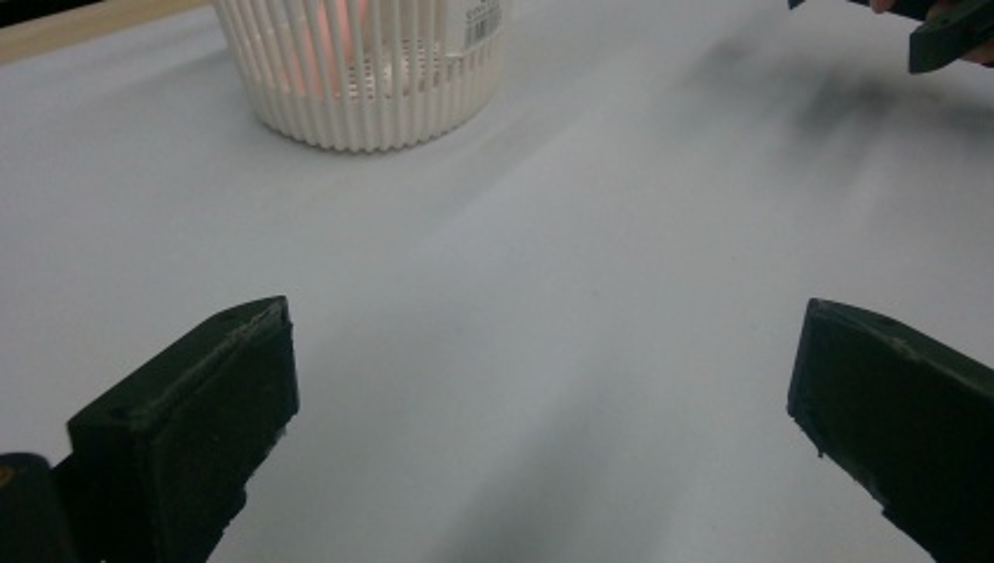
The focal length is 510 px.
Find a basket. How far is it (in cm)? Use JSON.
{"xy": [364, 99], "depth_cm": 22.9}
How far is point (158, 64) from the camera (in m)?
0.30
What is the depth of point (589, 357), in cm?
19.6
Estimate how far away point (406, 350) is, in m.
0.19
